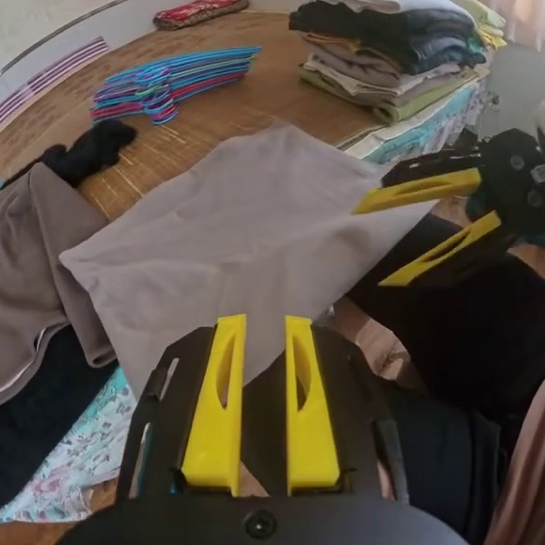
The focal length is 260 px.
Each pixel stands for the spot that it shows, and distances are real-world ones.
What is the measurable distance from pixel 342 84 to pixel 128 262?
2.238ft

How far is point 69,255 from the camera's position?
363 mm

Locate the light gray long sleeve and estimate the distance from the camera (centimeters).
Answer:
[239, 233], 40.7 centimeters

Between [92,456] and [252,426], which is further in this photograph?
[92,456]

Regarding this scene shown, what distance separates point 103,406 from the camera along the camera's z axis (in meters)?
0.350

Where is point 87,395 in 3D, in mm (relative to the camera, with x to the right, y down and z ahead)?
(-289, 178, 320)

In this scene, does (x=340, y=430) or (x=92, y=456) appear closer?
(x=340, y=430)

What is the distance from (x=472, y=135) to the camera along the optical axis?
55.19 inches

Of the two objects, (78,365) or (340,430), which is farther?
(78,365)

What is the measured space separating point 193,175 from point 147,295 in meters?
0.252

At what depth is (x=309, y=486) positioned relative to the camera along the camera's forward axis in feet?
0.170

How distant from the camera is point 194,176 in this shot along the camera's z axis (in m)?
0.477

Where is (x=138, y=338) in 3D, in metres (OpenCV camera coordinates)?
(-0.181, 0.084, 0.322)

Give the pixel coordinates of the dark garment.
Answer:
(37, 412)

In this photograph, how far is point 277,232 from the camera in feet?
1.329

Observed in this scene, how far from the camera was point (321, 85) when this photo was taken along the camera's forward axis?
669 mm

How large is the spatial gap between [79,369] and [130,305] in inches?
5.42

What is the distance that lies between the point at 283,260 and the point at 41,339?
15.99 inches

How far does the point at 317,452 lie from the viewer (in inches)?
2.31
